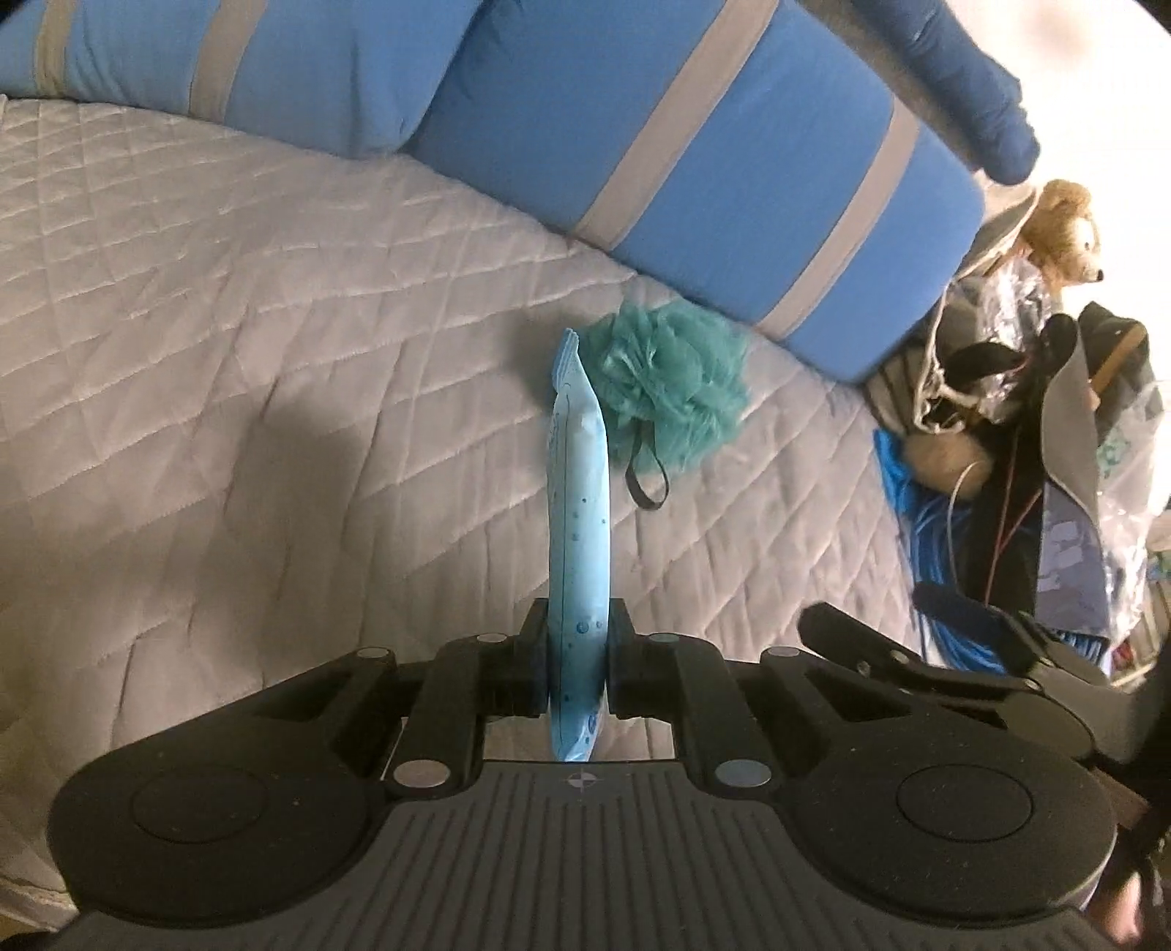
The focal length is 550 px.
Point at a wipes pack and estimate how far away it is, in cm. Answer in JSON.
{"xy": [580, 527], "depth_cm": 11.1}
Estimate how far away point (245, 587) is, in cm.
19.2
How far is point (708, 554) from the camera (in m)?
0.345
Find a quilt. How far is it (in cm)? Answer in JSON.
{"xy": [257, 366], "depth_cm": 24.1}
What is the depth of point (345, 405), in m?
0.263
